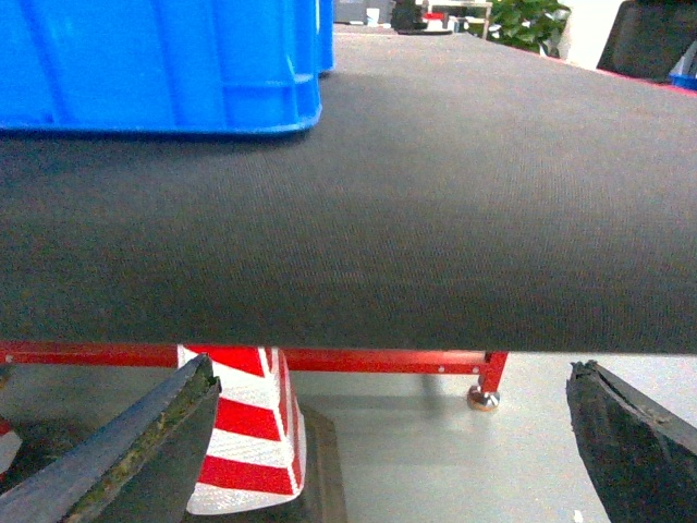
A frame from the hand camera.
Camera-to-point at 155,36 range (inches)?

8

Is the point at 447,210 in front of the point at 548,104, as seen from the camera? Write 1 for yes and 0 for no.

1

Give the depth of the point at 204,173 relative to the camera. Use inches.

8

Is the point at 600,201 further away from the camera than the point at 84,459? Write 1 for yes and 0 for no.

1

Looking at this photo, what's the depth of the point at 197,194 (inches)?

8

